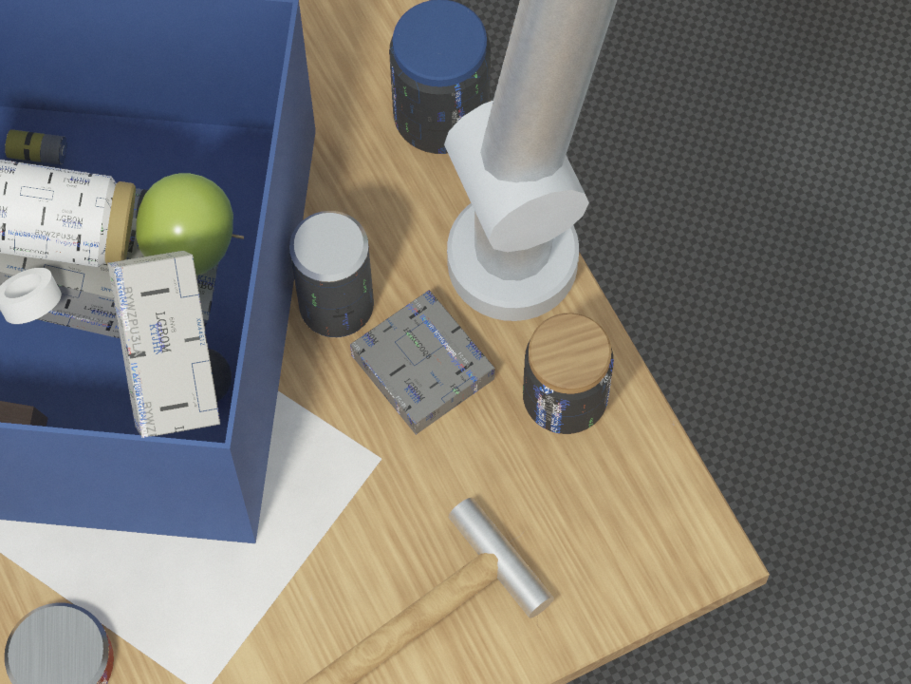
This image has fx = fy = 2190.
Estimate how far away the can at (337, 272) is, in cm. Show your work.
Actual size ≈ 6.5 cm
Edges: (294, 280), (370, 267)
Size in pixels = √((370 − 294)² + (280 − 267)²) = 77 px
Distance = focal length × actual size ÷ size in pixels = 2190 × 6.5 ÷ 77 = 184.9 cm
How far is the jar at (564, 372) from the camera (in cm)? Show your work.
Actual size ≈ 7.2 cm
Edges: (524, 368), (610, 378)
Size in pixels = √((610 − 524)² + (378 − 368)²) = 87 px
Distance = focal length × actual size ÷ size in pixels = 2190 × 7.2 ÷ 87 = 181.2 cm
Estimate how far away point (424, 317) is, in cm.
190.6
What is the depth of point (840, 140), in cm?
274.6
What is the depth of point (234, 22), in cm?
184.7
